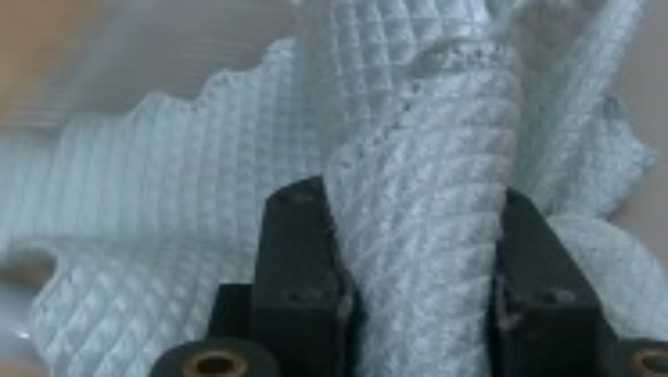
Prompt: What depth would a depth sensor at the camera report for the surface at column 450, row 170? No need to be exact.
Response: 9cm

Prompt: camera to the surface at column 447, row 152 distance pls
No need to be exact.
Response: 9cm

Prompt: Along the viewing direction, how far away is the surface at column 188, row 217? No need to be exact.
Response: 12cm

